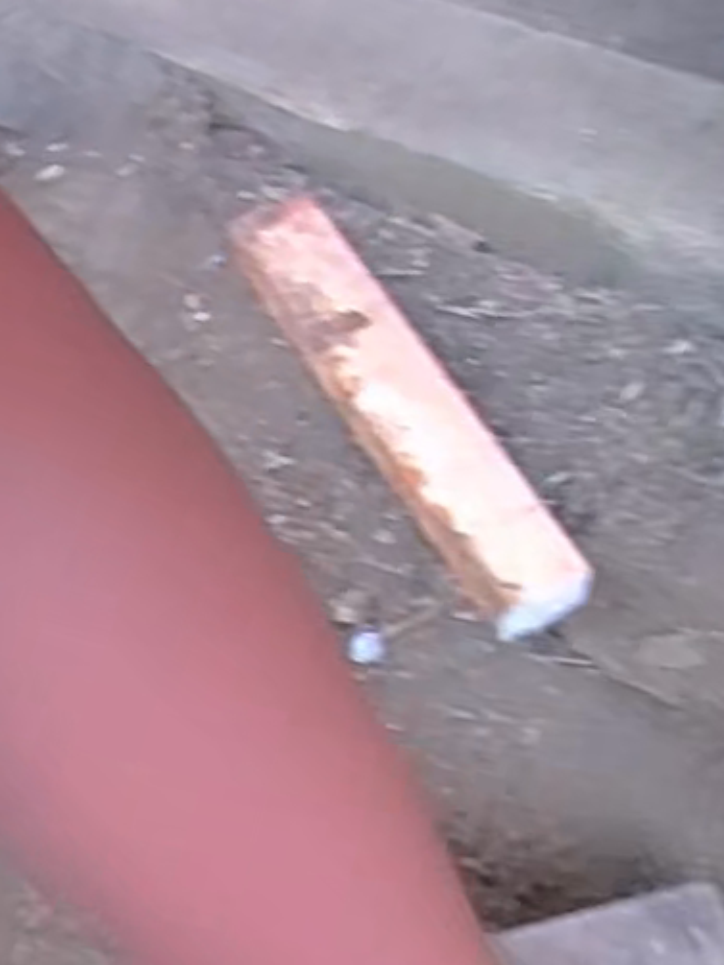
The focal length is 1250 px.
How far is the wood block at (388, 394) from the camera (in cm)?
61.3
